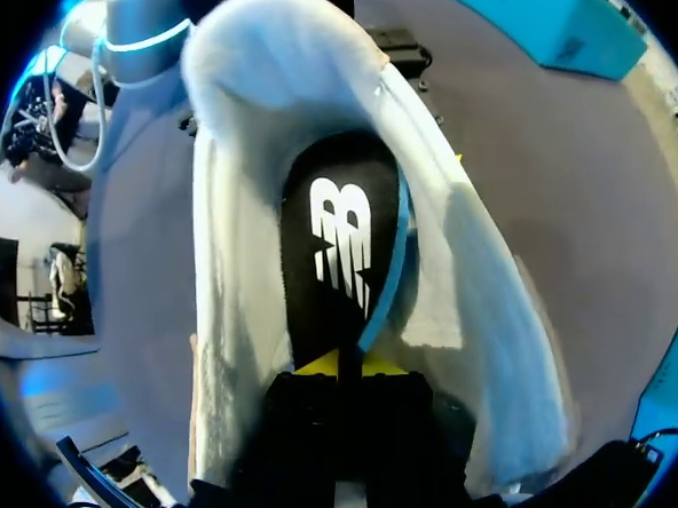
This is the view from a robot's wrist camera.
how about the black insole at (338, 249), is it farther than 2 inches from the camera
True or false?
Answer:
True
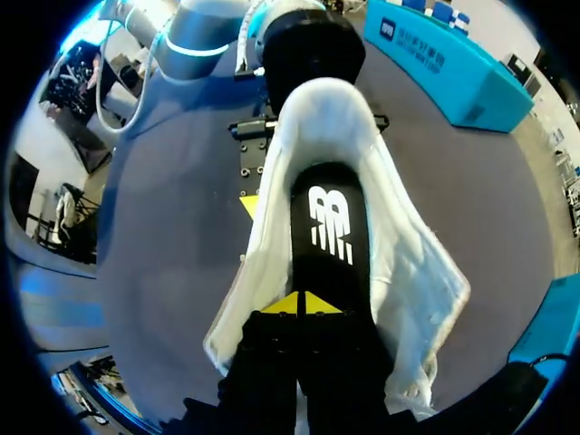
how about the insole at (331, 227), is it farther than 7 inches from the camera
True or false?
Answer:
False
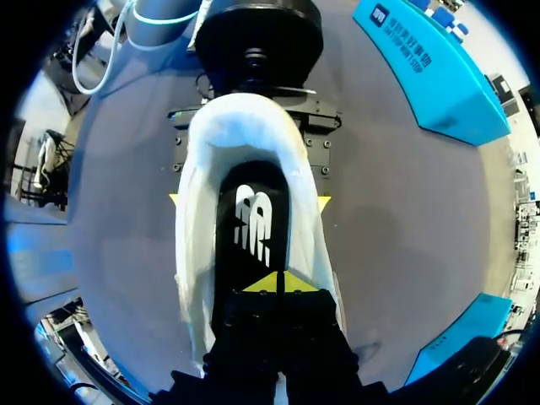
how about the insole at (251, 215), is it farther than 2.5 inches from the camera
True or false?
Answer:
True
